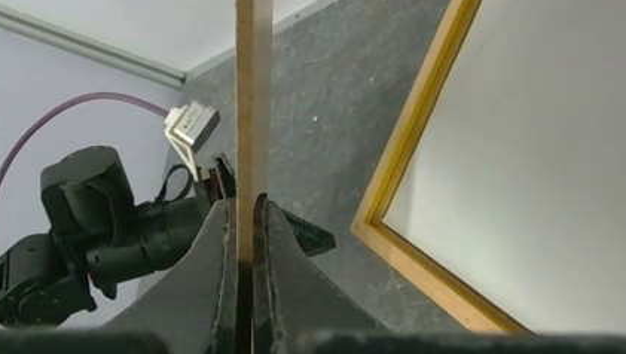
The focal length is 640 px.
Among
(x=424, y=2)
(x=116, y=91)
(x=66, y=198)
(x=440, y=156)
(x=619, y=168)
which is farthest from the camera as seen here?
(x=116, y=91)

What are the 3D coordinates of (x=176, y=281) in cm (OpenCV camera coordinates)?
(-2.0, 1.5, 9.4)

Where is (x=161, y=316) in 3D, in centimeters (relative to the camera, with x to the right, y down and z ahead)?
(-1.9, 1.8, 8.1)

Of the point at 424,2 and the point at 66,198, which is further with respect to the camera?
the point at 424,2

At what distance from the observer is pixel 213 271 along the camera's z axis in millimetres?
99

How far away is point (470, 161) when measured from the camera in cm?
52.5

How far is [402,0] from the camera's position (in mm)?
661

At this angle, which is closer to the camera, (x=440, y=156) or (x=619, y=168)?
(x=619, y=168)

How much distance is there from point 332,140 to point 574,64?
0.942ft

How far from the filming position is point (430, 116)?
0.578 metres

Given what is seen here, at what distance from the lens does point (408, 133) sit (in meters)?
0.583

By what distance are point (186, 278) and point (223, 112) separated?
88.3 centimetres

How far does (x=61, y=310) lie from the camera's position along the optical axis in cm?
52.7

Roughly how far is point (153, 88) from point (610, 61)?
0.894 metres

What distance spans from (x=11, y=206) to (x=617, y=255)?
3.071ft

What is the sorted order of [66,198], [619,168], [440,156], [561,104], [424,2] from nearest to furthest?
[619,168], [561,104], [66,198], [440,156], [424,2]

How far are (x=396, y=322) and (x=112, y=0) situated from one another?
2.175 ft

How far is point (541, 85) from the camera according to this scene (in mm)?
487

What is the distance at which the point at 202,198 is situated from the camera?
0.539 metres

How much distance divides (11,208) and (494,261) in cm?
84.7

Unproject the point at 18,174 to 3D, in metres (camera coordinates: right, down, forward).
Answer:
(-0.501, -0.003, 1.049)

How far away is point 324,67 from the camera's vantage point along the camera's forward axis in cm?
75.2

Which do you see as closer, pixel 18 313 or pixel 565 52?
pixel 565 52
